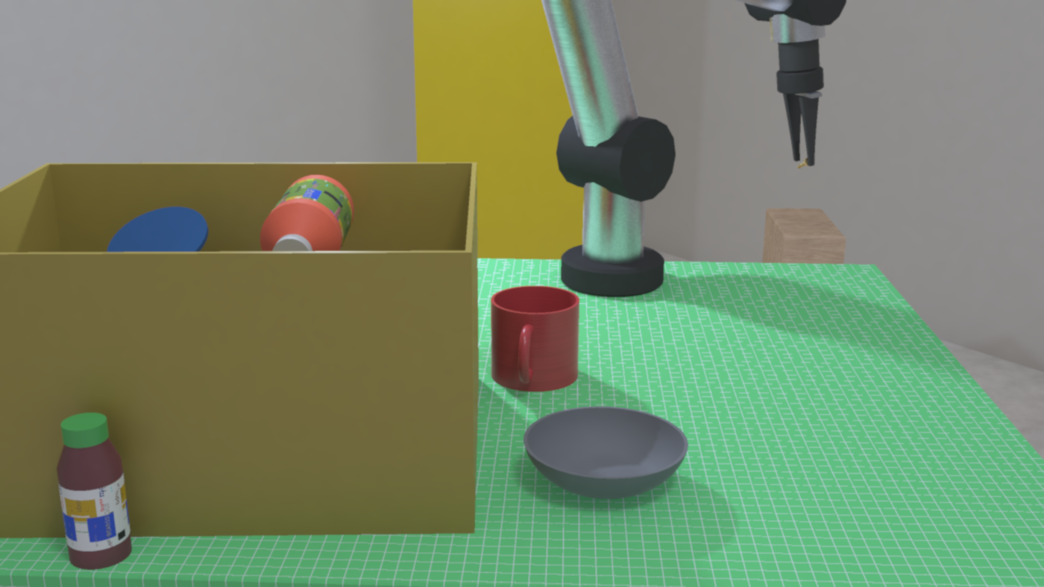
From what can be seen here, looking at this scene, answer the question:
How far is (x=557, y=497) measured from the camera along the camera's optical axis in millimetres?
907

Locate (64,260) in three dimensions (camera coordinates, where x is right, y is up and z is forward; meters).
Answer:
(-0.313, 0.023, 0.778)

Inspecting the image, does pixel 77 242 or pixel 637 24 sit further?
pixel 637 24

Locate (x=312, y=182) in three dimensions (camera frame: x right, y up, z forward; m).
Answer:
(-0.183, 0.096, 0.989)

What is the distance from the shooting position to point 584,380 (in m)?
1.134

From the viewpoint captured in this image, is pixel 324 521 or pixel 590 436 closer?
pixel 324 521

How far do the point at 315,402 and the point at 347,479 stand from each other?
65 mm

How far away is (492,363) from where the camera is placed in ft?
3.711

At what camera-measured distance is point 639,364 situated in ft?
3.853

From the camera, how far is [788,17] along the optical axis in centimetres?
156.0

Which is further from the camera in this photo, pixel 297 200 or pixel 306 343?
pixel 297 200

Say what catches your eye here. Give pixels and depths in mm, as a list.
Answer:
- bottle (309, 217): 915 mm
- mug (535, 338): 1089 mm

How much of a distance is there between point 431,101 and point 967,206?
151.4 centimetres

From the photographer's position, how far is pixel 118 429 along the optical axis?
32.23 inches

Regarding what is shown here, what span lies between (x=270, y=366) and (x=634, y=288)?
2.149 feet

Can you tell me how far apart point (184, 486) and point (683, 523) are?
0.374 m

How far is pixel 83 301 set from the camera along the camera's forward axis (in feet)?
2.583

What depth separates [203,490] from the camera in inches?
32.91
